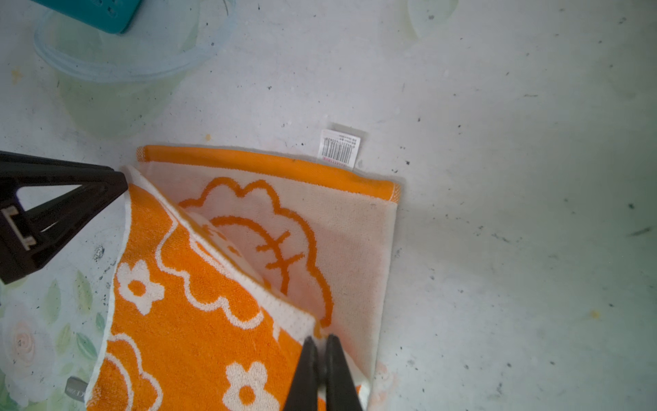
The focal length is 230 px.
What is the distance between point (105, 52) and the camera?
240mm

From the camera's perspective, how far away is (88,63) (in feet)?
0.811

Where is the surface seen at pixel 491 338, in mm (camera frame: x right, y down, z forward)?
(110, 73, 149)

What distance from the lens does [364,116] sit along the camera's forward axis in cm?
17.1

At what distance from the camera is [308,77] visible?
0.183 metres

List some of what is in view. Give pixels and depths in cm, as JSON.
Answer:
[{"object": "barcode label", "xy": [339, 147], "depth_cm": 17.5}]

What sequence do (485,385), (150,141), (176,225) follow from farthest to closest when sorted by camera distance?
(150,141) > (176,225) > (485,385)

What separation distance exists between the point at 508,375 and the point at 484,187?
0.113 meters

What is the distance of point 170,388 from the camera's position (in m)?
0.200

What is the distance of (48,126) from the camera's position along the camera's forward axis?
0.862 feet

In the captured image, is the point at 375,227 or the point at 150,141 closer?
the point at 375,227

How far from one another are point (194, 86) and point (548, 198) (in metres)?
0.285

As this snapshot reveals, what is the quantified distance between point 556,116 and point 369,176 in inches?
4.61

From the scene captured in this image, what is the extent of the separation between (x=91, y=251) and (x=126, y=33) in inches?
8.41

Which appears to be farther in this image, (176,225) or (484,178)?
(176,225)

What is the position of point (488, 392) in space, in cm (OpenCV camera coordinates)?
(10.8, 10.6, 14.9)

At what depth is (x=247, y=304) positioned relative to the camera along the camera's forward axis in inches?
7.24

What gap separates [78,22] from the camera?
0.251m
